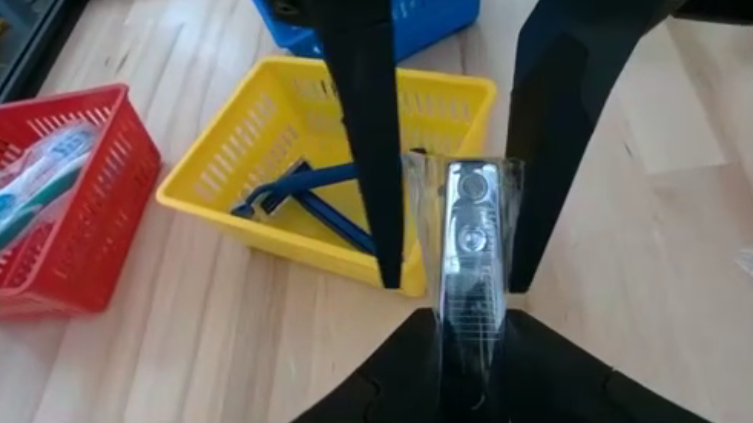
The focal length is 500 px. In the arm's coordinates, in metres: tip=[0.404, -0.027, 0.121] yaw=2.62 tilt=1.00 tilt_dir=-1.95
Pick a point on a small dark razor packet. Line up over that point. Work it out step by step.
Small dark razor packet: at (468, 253)
Going straight down, the gripper lands at: (471, 336)
Gap right in the picture ≈ 0.003 m
Gap up in the picture ≈ 0.009 m
Picture right, in the arm's axes = (cos(yaw), sin(yaw)) = (cos(2.62), sin(2.62)) = (-0.867, 0.498)
Picture up, in the arm's axes = (-sin(yaw), cos(yaw)) = (-0.498, -0.867)
Move = gap right · picture right + gap up · picture up = 0.003 · (-0.867, 0.498) + 0.009 · (-0.498, -0.867) = (-0.007, -0.006) m
Target = tip + move = (0.404, -0.027) + (-0.007, -0.006) = (0.397, -0.033) m
Length of the move = √((-0.007)² + (-0.006)²) = 0.009 m
Lined up to begin with (within 0.02 m)? 0.009 < 0.02, so yes
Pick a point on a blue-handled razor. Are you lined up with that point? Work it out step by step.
Blue-handled razor: at (301, 192)
Going straight down, the gripper lands at: (471, 336)
Gap right in the picture ≈ -0.102 m
Gap up in the picture ≈ 0.145 m
Picture right, in the arm's axes = (cos(yaw), sin(yaw)) = (cos(2.62), sin(2.62)) = (-0.867, 0.498)
Picture up, in the arm's axes = (-sin(yaw), cos(yaw)) = (-0.498, -0.867)
Move = gap right · picture right + gap up · picture up = -0.102 · (-0.867, 0.498) + 0.145 · (-0.498, -0.867) = (0.016, -0.177) m
Target = tip + move = (0.404, -0.027) + (0.016, -0.177) = (0.420, -0.204) m
Length of the move = √(0.016² + (-0.177)²) = 0.178 m
Lined up (within 0.02 m)? 0.178 ≥ 0.02, so no
